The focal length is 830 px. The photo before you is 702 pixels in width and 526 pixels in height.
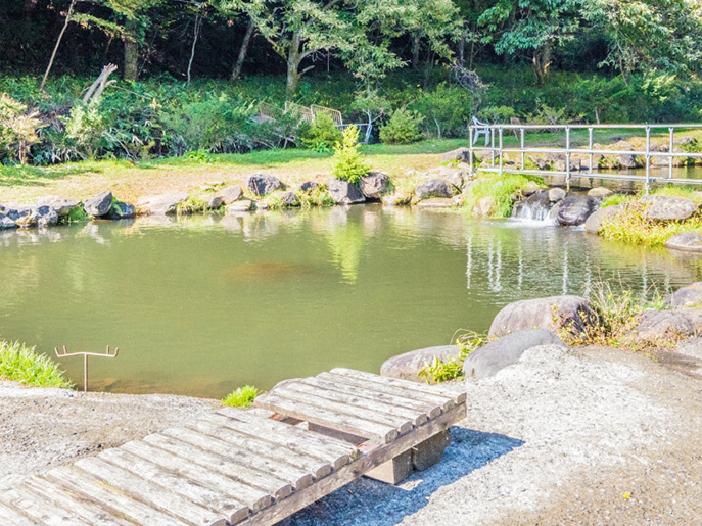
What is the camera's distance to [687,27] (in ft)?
78.3

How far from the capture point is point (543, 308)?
20.9 ft

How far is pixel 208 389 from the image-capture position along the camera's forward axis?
625 cm

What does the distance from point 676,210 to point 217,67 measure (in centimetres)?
1617

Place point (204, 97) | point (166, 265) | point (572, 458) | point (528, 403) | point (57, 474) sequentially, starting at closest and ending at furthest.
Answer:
1. point (57, 474)
2. point (572, 458)
3. point (528, 403)
4. point (166, 265)
5. point (204, 97)

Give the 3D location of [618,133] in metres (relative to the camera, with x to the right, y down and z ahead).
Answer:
(7.91, -3.89, 24.00)

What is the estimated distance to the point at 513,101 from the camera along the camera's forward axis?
2573cm

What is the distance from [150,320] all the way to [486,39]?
63.3ft

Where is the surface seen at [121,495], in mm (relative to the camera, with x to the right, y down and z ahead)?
(-802, 798, 3083)

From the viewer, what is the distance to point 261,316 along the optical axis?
8089 mm

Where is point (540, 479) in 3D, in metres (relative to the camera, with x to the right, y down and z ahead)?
(0.82, 0.91, 3.71)

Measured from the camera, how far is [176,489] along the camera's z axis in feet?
10.1

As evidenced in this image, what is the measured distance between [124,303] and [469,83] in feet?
62.7

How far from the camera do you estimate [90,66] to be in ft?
73.1

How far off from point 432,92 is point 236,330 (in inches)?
742

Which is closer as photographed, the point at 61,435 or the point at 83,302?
the point at 61,435

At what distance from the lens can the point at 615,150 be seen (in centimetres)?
1575

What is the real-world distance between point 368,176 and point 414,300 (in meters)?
7.39

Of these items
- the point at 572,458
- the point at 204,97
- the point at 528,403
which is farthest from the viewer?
the point at 204,97

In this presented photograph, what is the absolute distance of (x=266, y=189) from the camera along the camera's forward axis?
1495 centimetres

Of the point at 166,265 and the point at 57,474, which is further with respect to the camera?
the point at 166,265

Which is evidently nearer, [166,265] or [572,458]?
[572,458]

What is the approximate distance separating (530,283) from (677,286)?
1.65 m
